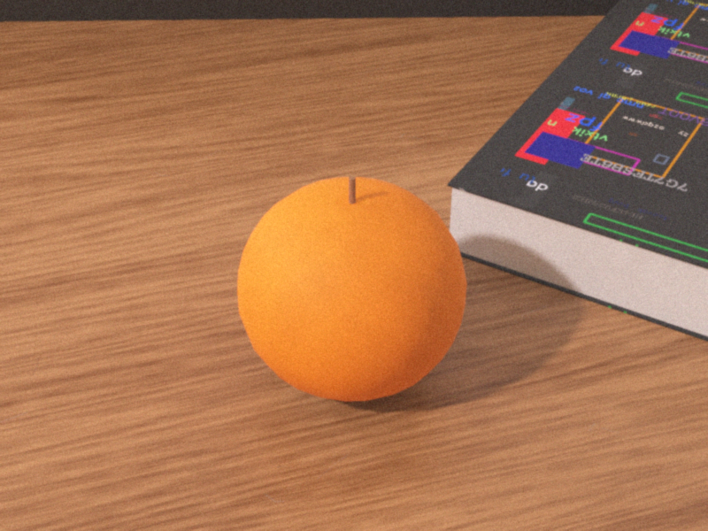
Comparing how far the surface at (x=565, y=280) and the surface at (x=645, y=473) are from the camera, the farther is the surface at (x=565, y=280).
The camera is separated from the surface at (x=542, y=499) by 425 millimetres.
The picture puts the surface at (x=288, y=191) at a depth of 572 millimetres.
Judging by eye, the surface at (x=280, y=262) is 422 millimetres from the camera.
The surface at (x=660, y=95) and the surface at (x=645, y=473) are 209 millimetres apart.
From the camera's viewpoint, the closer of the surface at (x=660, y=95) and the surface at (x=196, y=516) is the surface at (x=196, y=516).
